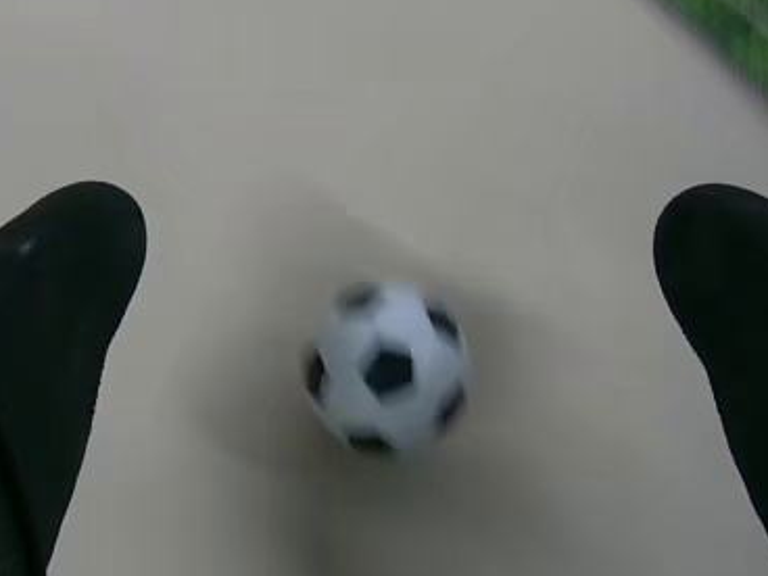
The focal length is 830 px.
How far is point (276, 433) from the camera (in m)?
0.117
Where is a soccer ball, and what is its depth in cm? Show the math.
Location: (385, 360)
Opposite edges: (387, 284), (387, 453)
Span in pixels = 453 - 284 = 169 px
True span ~ 2.3 cm
Distance from the camera = focal length * true span / span in pixels = 830 * 2.3 / 169 = 11.3 cm
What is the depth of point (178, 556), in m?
0.105
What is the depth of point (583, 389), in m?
0.121
